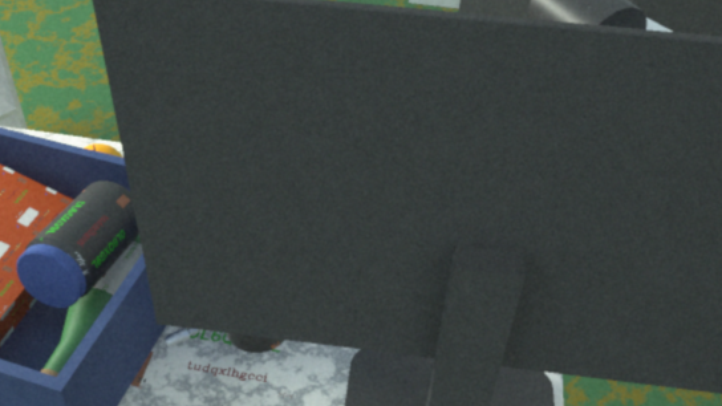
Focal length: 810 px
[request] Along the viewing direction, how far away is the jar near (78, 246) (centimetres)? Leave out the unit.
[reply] 81.2
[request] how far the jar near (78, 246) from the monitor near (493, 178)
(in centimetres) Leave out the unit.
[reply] 44.1
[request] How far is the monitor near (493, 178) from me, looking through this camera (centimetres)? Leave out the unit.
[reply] 60.1
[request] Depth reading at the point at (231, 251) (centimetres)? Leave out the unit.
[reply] 69.0
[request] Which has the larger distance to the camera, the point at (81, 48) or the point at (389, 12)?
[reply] point at (81, 48)
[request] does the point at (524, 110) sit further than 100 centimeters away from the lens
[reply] no
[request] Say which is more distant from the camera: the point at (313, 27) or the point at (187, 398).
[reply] point at (187, 398)
